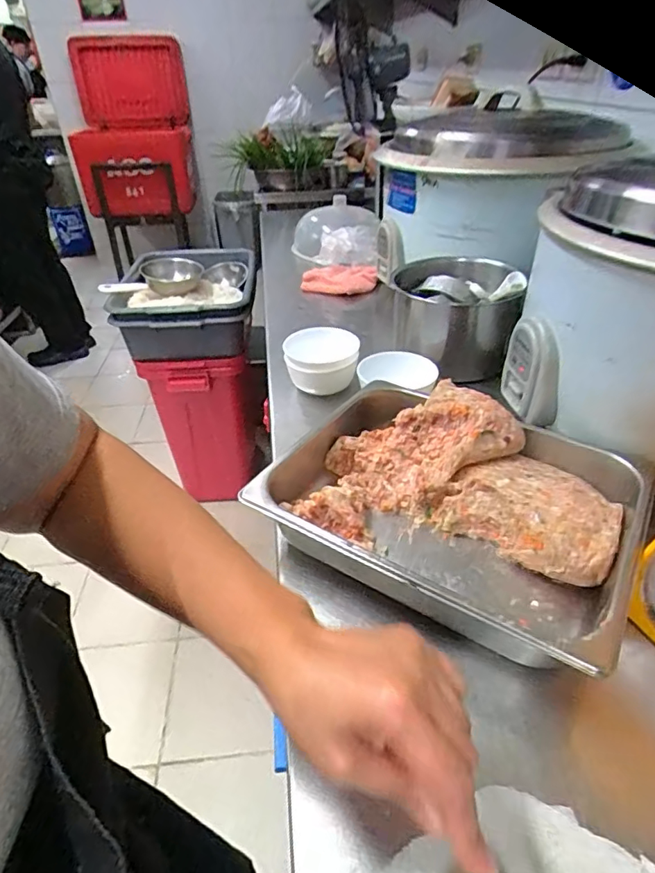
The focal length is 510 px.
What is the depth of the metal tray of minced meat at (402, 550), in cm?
49.3
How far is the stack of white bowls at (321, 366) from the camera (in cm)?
73.4
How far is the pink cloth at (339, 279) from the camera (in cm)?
109.7
